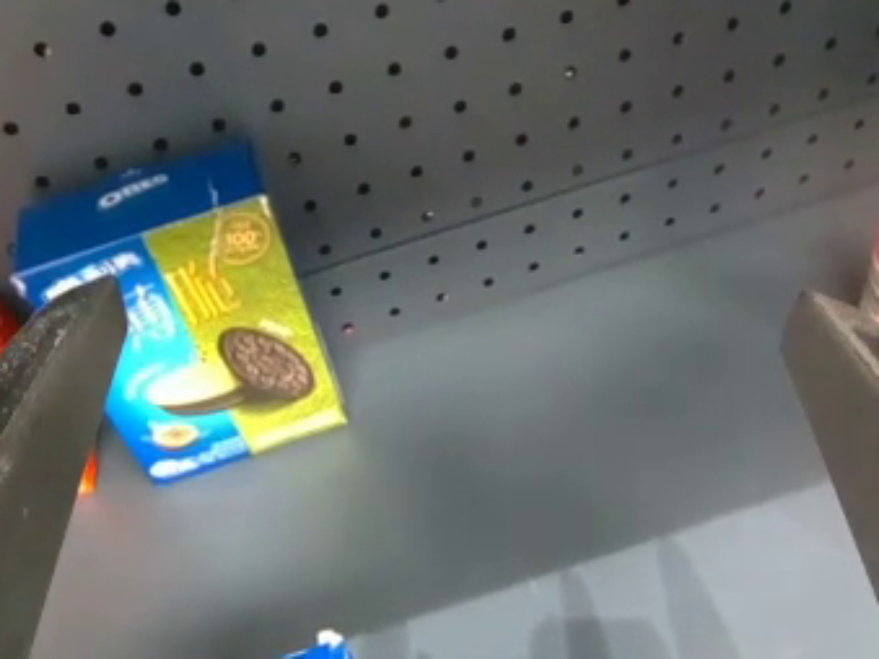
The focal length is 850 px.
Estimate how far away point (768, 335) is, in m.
0.410
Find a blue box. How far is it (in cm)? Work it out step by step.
Pixel: (221, 387)
Edge pixels: (117, 177), (224, 464)
Apparent size = sqrt((224 - 117)**2 + (464 - 177)**2) = 306 px
Real size ~ 14.0 cm
Depth = focal length * real size / apparent size = 850 * 14.0 / 306 = 38.9 cm
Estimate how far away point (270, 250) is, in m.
0.329
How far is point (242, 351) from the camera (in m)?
0.361
